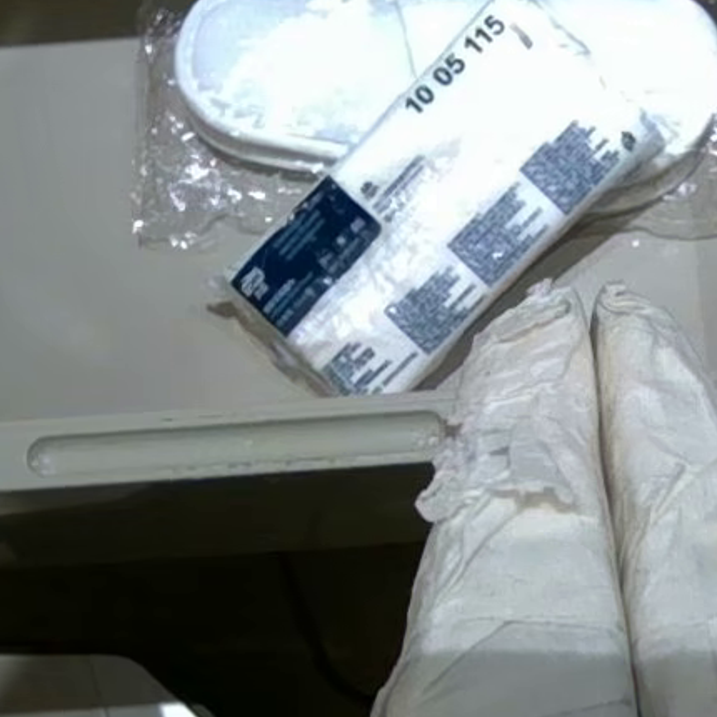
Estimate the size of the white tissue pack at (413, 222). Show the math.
Actual size ≈ 19.3 cm
Endpoints: (283, 348), (587, 56)
Size in pixels = √((587 − 283)² + (348 − 56)²) = 422 px
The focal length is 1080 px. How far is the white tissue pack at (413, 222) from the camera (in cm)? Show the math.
Distance = focal length × actual size / size in pixels = 1080 × 19.3 / 422 = 49.4 cm
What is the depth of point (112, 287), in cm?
54.5
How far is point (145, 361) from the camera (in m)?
0.536
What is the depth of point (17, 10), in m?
0.578
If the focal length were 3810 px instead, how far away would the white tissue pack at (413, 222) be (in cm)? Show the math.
Distance = focal length × actual size / size in pixels = 3810 × 19.3 / 422 = 174.2 cm
